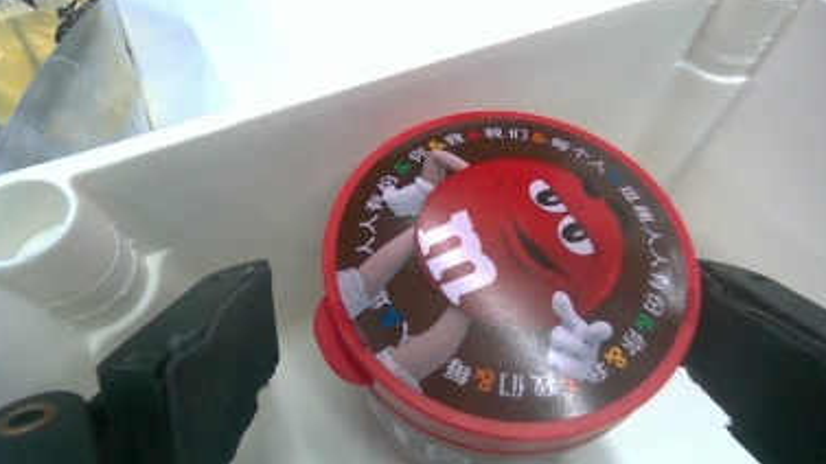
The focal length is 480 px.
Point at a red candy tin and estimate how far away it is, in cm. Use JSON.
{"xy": [511, 305], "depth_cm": 7.4}
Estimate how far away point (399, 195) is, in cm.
8.4
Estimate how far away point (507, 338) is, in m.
0.071
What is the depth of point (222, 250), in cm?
10.7
